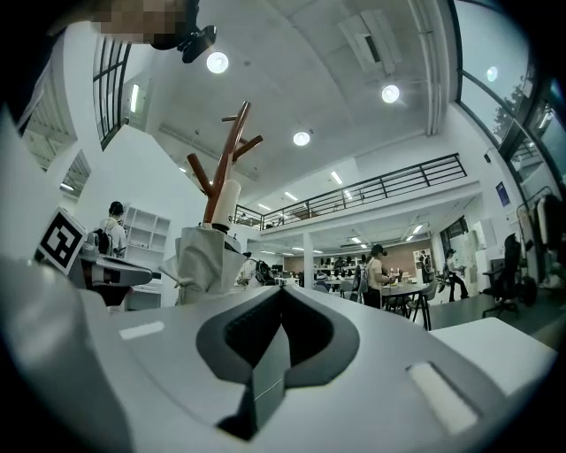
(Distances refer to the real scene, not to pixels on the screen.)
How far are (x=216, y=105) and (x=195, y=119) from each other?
43.89 inches

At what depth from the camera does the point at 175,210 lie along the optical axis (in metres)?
2.268

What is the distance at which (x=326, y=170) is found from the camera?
5.785 metres

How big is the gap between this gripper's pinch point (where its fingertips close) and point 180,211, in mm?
3111

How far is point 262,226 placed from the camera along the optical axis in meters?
6.337

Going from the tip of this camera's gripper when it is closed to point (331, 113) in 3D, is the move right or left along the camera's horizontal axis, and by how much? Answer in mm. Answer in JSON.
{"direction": "right", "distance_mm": 1595}

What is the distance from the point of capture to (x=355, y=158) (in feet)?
13.860

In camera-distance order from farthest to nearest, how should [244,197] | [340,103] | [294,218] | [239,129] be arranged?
[244,197] > [294,218] > [340,103] > [239,129]

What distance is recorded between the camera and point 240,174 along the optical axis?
22.096 feet

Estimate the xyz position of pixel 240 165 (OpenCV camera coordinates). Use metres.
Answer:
(-2.171, -2.837, 6.188)

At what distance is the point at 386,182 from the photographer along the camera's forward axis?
132.12 inches

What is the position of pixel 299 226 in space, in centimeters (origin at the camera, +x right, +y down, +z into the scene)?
(54.3, 11.1, 461.1)

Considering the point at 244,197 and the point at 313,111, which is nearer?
the point at 313,111

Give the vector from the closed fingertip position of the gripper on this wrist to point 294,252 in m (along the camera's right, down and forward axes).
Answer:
(0.629, 1.744, 7.824)

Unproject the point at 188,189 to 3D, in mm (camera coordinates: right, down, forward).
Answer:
(-2160, -753, 2627)

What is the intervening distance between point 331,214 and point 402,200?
6.544ft

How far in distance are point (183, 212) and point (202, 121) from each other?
159.01 inches

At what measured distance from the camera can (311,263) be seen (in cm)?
403.7

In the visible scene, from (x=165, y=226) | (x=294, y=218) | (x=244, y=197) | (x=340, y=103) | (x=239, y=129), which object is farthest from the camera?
(x=244, y=197)

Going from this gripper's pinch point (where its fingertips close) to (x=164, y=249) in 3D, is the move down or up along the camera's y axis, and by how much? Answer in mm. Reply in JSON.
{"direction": "down", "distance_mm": 434}

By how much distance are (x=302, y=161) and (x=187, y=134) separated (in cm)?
504.6

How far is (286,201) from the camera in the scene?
8556 millimetres

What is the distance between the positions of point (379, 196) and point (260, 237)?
190.41 inches

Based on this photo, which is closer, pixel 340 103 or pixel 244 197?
pixel 340 103

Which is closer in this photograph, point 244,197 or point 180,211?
point 180,211

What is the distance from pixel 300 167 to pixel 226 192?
19.153 ft

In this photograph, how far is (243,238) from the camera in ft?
12.225
